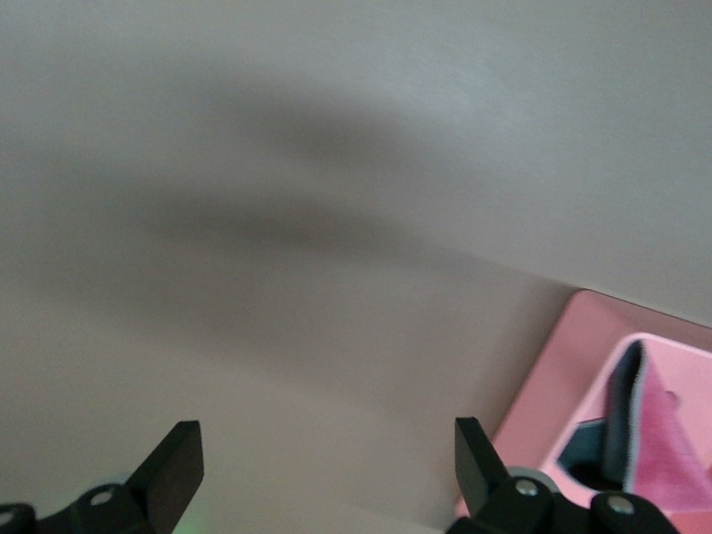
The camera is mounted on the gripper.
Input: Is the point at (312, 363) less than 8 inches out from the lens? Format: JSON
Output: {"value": false}
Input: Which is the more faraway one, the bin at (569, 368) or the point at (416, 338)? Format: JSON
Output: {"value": "point at (416, 338)"}
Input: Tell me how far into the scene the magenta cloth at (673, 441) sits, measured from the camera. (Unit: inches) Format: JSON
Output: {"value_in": 14.9}
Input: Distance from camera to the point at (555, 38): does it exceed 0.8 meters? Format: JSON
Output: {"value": false}
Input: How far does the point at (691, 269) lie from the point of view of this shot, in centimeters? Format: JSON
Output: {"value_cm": 38.1}
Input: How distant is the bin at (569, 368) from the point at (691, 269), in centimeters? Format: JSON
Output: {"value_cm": 15.2}
